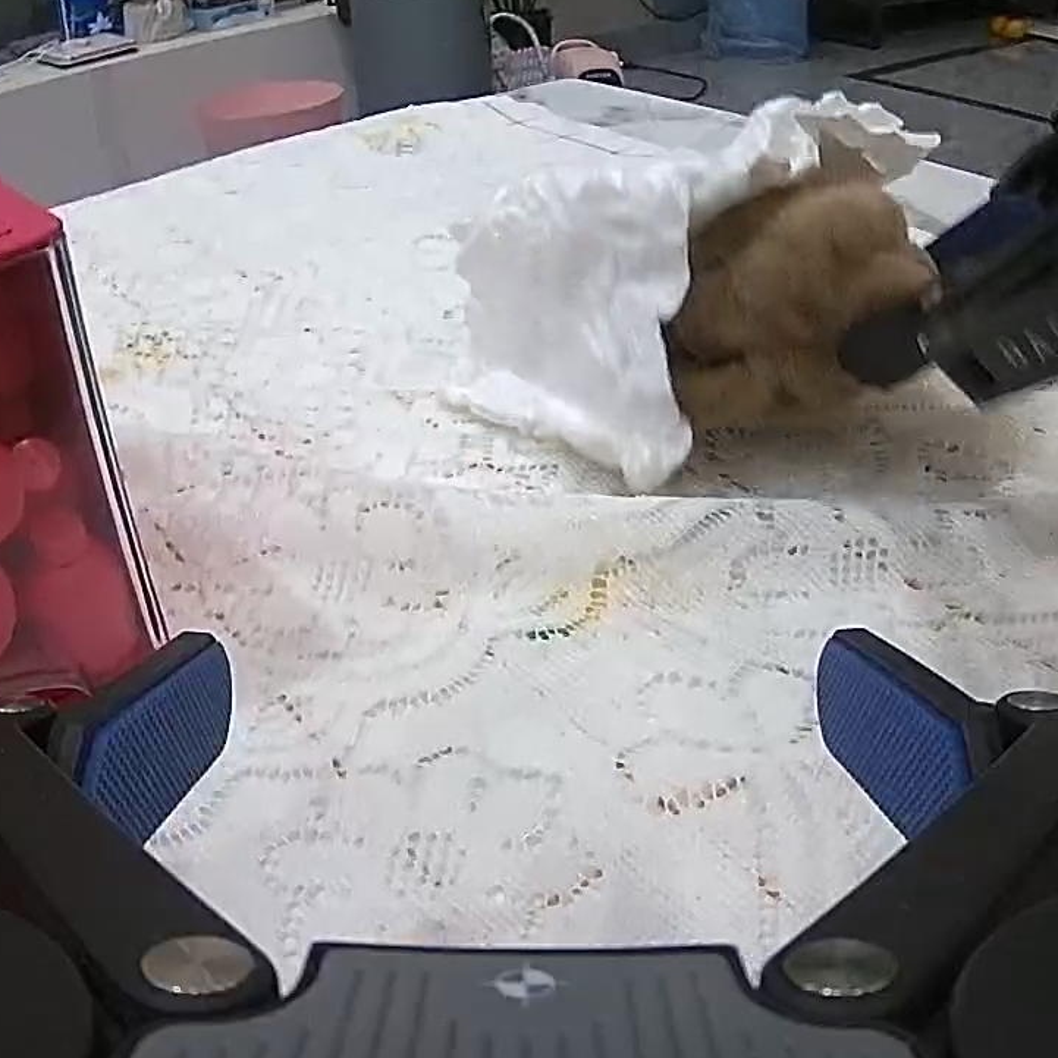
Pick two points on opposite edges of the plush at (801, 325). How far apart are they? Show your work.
True size ~ 6.9 cm
Endpoints: (784, 168), (811, 412)
Size in the image = sqrt((811 - 784)**2 + (412 - 168)**2) = 245 px
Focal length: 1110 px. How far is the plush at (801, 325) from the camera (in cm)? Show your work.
Depth = focal length * true size / size in the image = 1110 * 6.9 / 245 = 31.3 cm
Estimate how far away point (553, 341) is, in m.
0.33
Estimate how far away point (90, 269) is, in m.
0.52
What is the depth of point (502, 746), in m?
0.24
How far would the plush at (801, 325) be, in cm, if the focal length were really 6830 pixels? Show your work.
Depth = focal length * true size / size in the image = 6830 * 6.9 / 245 = 192.4 cm
